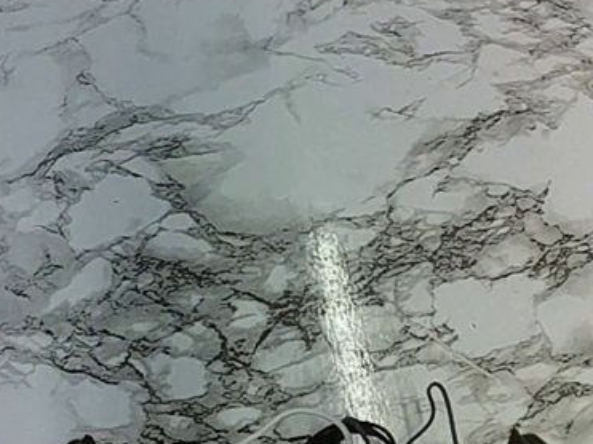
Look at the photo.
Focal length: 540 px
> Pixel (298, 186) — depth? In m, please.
Approx. 0.289 m.
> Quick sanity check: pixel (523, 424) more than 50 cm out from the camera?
Nope.
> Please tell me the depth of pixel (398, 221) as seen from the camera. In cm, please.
Approx. 28.3 cm.
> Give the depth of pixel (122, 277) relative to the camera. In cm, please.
Approx. 27.0 cm.
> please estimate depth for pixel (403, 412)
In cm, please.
Approx. 24.8 cm.
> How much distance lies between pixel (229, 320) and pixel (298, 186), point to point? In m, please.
Approx. 0.080 m.
